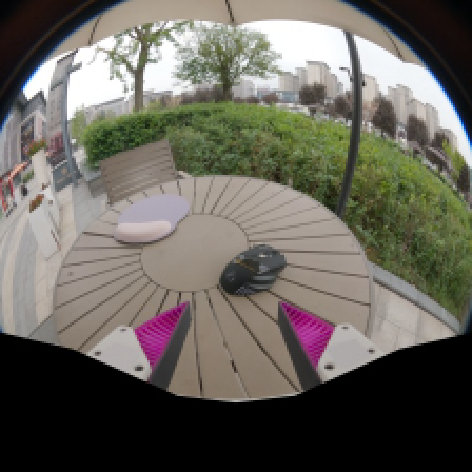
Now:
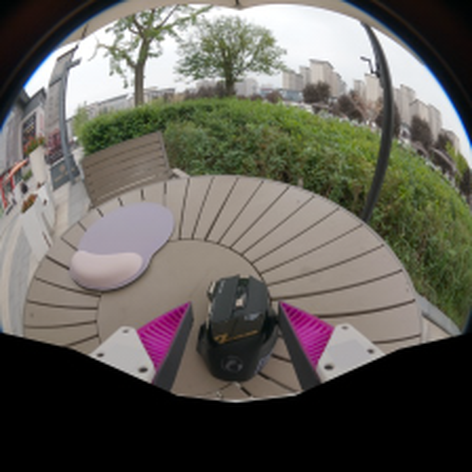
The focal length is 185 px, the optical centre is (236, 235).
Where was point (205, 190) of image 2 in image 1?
[208, 184]
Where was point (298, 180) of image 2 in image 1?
[288, 179]
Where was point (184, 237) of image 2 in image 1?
[196, 212]
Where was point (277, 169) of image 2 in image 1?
[269, 170]
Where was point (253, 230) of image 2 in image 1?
[241, 208]
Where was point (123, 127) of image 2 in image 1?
[125, 131]
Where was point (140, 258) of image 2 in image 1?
[169, 223]
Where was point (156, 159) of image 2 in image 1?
[164, 163]
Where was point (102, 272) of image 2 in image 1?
[144, 231]
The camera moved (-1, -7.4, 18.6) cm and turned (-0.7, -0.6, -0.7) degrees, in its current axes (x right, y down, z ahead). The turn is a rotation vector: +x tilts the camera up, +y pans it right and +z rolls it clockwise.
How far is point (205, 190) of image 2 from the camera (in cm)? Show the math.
In image 1: (208, 184)
Lens distortion: small
Corrected for the turn = (208, 184) rotated by (0.7, 0.6, 0.7) degrees = (211, 181)
Parallax in y = 181 - 190 = -9 px, too small to triangulate
Depth ≈ 45.5 cm
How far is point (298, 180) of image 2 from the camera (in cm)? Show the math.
In image 1: (288, 179)
Lens distortion: small
Corrected for the turn = (288, 179) rotated by (0.7, 0.6, 0.7) degrees = (291, 177)
Parallax in x = 291 - 298 = -7 px, too small to triangulate
Depth ≈ 157.9 cm
